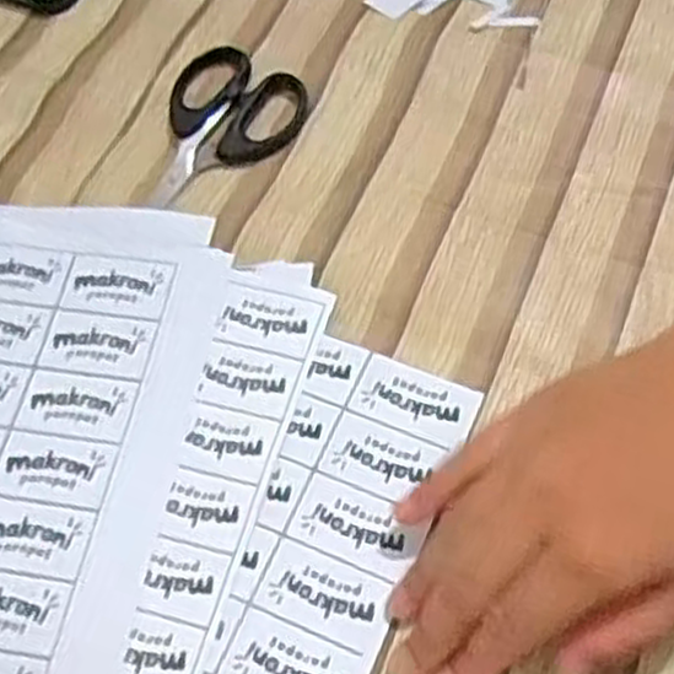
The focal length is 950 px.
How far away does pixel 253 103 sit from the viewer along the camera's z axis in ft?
1.453

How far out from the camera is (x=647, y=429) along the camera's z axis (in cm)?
28.4

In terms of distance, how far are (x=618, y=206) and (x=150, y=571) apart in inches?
9.33

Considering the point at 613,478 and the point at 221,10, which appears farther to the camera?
the point at 221,10

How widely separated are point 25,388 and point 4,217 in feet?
0.275

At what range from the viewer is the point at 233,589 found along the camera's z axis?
1.162 ft

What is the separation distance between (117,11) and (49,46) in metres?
0.036

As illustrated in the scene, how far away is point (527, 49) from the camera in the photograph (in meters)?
0.439

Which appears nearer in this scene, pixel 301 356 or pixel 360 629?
pixel 360 629

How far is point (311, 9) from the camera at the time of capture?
46.9cm

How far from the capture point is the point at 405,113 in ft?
1.433

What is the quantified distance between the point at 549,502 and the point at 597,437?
25 mm

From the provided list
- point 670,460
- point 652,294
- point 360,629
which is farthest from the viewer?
point 652,294

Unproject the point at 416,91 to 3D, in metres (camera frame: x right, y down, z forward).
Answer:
(0.037, -0.115, 0.441)

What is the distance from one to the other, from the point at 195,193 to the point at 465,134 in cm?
12.4

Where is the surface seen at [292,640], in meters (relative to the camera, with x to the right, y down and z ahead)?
(-0.015, 0.106, 0.345)

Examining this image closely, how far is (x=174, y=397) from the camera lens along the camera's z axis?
0.389m

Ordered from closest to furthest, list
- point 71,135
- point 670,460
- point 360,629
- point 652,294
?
point 670,460 → point 360,629 → point 652,294 → point 71,135

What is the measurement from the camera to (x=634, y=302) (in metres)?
0.380

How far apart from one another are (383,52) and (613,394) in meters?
0.230

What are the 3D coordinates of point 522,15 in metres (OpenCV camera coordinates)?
(0.090, -0.157, 0.450)

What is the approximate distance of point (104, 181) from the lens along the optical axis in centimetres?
44.0

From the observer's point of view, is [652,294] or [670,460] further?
[652,294]
